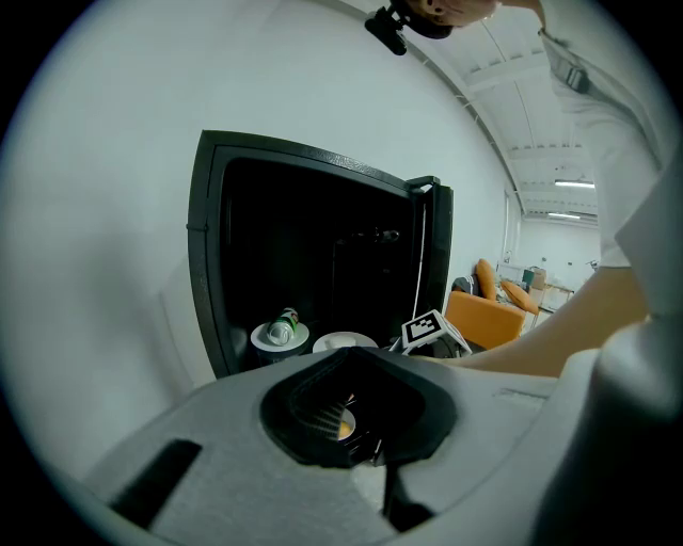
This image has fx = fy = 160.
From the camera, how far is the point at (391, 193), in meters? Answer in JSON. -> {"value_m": 0.262}
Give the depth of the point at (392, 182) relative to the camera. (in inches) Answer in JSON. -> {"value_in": 10.1}
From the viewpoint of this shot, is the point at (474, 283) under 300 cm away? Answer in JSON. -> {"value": true}
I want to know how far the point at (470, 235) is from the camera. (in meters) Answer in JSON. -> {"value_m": 1.379}
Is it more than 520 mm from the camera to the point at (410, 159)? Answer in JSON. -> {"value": true}
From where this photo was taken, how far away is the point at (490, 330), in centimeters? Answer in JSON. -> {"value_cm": 103.7}
